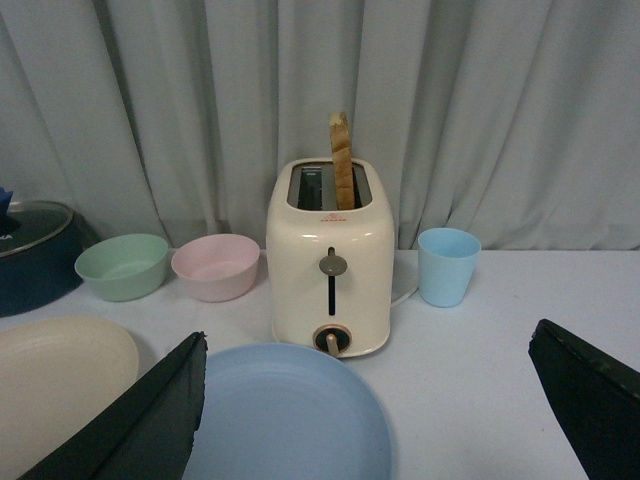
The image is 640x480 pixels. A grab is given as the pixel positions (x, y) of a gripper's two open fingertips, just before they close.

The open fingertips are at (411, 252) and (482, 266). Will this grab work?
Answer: Yes

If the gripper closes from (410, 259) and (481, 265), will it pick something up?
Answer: Yes

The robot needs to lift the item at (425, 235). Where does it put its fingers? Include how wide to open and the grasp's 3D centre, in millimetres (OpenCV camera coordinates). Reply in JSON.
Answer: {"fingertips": [[410, 253], [482, 267]], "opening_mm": 90, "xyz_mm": [159, 20, 506]}

